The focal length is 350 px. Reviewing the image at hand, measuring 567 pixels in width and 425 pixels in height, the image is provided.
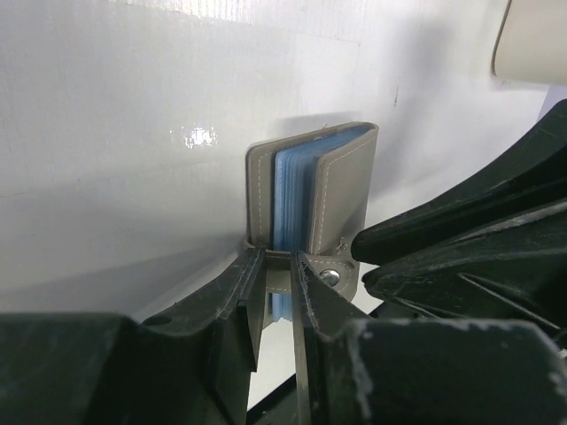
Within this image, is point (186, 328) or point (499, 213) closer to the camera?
point (186, 328)

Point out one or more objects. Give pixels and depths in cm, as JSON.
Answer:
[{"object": "card holder", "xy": [345, 195], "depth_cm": 16.3}]

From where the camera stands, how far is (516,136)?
1.652 ft

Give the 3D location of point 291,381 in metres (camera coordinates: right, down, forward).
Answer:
(0.005, 0.125, 0.258)

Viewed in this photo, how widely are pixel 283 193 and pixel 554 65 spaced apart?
283mm

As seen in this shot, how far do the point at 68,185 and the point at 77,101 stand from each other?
24 millimetres

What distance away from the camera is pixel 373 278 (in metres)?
0.14

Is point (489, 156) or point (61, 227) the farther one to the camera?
point (489, 156)

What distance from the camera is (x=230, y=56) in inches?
4.75

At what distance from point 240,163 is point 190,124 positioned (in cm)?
2.8

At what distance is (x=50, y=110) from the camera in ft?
0.29

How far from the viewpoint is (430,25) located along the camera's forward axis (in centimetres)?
21.1

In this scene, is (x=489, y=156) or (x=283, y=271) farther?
(x=489, y=156)

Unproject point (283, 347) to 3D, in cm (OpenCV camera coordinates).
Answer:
(-0.1, 8.7, 22.4)

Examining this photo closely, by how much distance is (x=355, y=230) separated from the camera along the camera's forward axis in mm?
189

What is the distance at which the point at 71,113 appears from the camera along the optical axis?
92 mm

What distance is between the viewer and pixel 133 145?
4.22 inches

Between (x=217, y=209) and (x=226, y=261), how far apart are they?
2.8 centimetres
